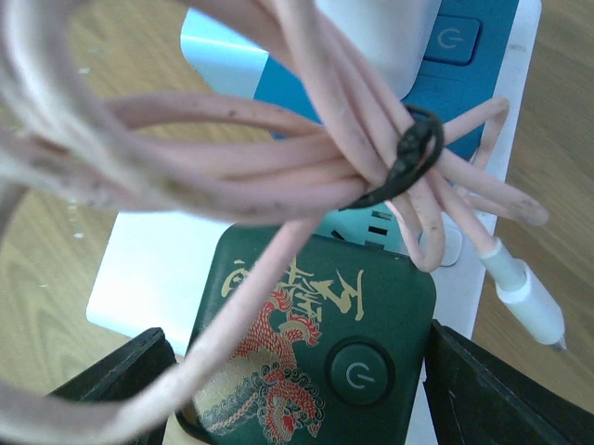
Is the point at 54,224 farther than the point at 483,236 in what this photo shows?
Yes

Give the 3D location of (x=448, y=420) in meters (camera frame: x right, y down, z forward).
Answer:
(0.034, 0.044, 0.081)

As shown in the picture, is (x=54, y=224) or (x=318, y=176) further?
(x=54, y=224)

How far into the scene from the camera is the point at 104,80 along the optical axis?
8.72 inches

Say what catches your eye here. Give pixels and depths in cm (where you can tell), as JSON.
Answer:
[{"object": "dark green plug", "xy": [316, 344], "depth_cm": 8.1}, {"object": "socket", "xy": [153, 269], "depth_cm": 11.8}, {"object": "black tie", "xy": [417, 153]}]

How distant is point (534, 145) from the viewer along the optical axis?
0.167 m

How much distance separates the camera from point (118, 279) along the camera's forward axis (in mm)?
120

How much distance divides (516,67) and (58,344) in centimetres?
24.6

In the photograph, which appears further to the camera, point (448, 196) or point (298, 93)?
point (298, 93)

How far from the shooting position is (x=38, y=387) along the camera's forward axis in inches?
7.61

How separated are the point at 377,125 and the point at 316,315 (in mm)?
43

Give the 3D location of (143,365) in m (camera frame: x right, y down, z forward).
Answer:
(-0.033, 0.031, 0.077)

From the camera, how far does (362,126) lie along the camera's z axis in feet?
0.211

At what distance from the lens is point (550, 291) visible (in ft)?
0.511

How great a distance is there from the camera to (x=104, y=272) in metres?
0.122

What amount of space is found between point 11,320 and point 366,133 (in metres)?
0.235

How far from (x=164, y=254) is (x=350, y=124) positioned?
0.083 meters

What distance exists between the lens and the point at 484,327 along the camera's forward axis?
0.158 metres
